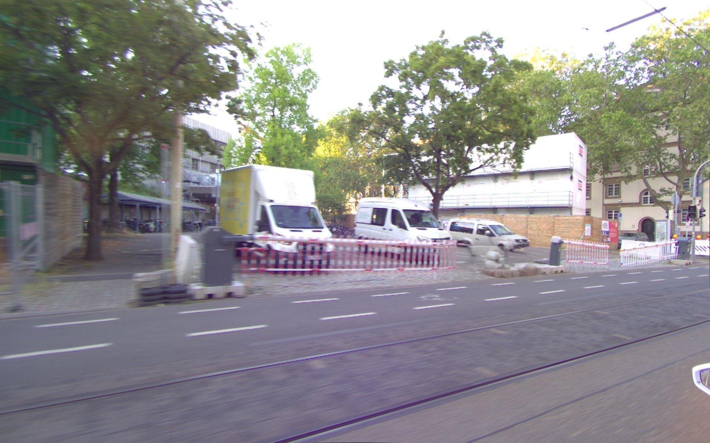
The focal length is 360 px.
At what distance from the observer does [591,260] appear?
1615 cm

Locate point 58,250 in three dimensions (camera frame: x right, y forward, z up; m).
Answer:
(-8.98, 10.94, -0.76)

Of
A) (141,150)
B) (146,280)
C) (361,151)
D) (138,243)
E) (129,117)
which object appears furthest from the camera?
(361,151)

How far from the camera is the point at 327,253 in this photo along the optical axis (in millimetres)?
9121

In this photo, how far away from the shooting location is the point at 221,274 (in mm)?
7611

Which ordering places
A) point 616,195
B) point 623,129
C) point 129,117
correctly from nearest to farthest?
1. point 129,117
2. point 623,129
3. point 616,195

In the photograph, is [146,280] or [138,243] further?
[138,243]

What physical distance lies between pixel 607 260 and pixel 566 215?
12.2 meters

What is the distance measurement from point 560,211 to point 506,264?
17511 mm

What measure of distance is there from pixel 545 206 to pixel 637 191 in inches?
874

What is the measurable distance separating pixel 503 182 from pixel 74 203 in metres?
29.7

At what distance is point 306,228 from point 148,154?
1221 centimetres

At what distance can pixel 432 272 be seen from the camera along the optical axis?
36.1 feet

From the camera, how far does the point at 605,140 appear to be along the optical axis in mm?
35730

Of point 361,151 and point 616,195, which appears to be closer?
point 616,195

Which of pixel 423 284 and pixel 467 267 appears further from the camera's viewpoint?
pixel 467 267

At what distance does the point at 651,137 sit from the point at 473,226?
27826mm

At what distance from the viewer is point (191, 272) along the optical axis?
8.63 m

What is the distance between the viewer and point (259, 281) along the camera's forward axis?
8.61 m

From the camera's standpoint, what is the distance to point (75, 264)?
9.68m

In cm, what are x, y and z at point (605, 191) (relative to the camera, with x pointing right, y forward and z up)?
(3099, 4544, 398)

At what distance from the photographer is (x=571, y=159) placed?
93.5ft

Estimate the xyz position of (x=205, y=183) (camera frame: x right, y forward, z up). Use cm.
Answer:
(-1867, 4476, 484)
